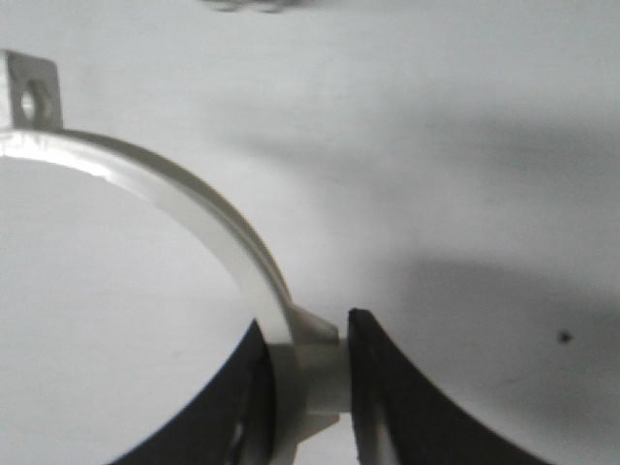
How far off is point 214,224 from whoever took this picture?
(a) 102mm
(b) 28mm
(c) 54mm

a

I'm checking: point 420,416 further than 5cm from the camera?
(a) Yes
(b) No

a

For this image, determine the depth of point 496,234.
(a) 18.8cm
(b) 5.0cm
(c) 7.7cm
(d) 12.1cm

a

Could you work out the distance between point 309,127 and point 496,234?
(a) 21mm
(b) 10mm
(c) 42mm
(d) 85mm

d

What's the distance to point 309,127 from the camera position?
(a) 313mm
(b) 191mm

b

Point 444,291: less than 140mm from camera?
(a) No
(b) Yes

a

